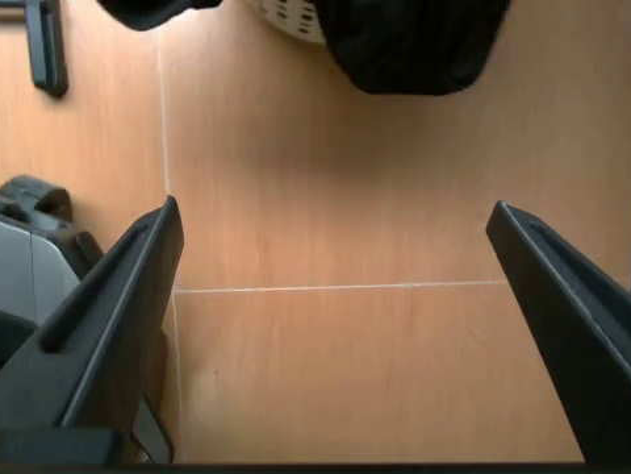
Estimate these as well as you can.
1. Give the depth of the point at (454,26) relative to the camera.
~37.9 centimetres.
2. Is the point at (137,23) set back farther from the camera than the point at (372,170)?
No.
3. distance camera the point at (255,42)
~65.0 centimetres.
4. Find the depth of the point at (300,361).
~74.1 centimetres.
5. From where this photo was taken, how far away is the point at (129,213)?
~67.3 centimetres.
6. Is the point at (251,21) less than 50 centimetres from the camera?
No.
